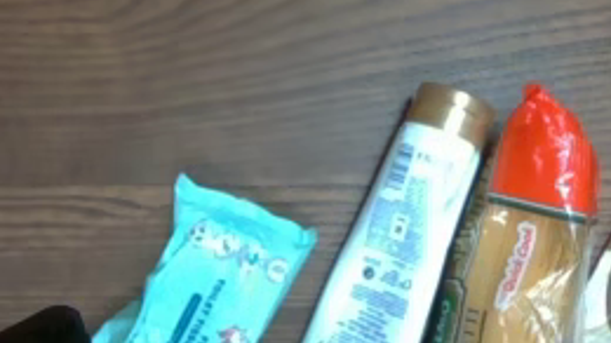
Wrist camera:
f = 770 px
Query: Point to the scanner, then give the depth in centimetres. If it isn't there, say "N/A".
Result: N/A
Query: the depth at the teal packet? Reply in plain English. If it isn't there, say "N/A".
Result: From where the picture was taken, the teal packet is about 42 centimeters away.
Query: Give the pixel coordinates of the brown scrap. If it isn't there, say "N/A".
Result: N/A
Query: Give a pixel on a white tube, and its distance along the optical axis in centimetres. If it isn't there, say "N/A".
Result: x=381, y=315, 41 centimeters
